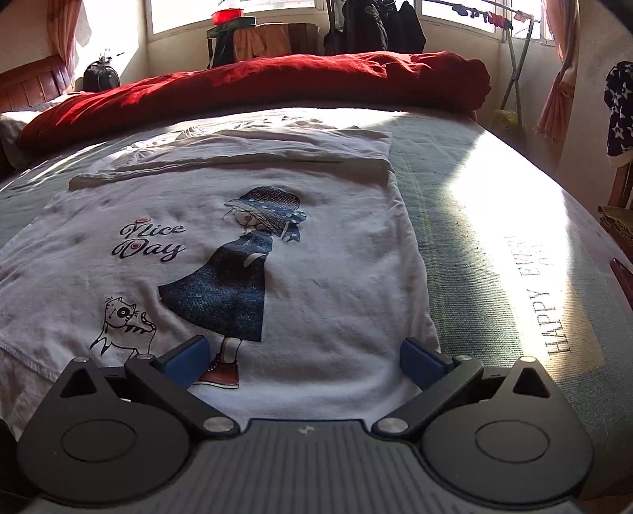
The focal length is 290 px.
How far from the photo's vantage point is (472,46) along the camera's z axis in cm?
160.9

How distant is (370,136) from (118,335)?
388 millimetres

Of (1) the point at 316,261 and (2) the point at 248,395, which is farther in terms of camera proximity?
(1) the point at 316,261

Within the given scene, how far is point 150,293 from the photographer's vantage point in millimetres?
169

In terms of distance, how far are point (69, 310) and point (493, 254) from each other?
1.030 ft

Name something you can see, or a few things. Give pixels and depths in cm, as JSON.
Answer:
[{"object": "white T-shirt", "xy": [325, 253], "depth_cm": 19.5}, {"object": "blanket lettering", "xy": [554, 312], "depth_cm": 14.9}]

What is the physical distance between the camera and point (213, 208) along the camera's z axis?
0.773 feet

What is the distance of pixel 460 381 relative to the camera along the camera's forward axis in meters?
0.072

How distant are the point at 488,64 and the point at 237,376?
286.9 cm

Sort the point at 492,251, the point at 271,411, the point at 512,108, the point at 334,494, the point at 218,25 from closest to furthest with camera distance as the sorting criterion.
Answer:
1. the point at 334,494
2. the point at 271,411
3. the point at 492,251
4. the point at 218,25
5. the point at 512,108

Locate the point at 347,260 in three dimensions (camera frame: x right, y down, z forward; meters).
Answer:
(0.027, -0.007, 0.190)

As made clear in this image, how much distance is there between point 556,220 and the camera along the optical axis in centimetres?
23.8

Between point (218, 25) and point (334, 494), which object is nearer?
point (334, 494)

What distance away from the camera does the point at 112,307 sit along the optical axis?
0.529 ft

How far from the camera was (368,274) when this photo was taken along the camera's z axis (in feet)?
0.593

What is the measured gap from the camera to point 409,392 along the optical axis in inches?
4.83

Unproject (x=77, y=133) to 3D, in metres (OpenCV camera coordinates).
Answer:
(-0.791, -0.480, 0.708)

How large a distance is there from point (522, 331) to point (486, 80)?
0.855 m
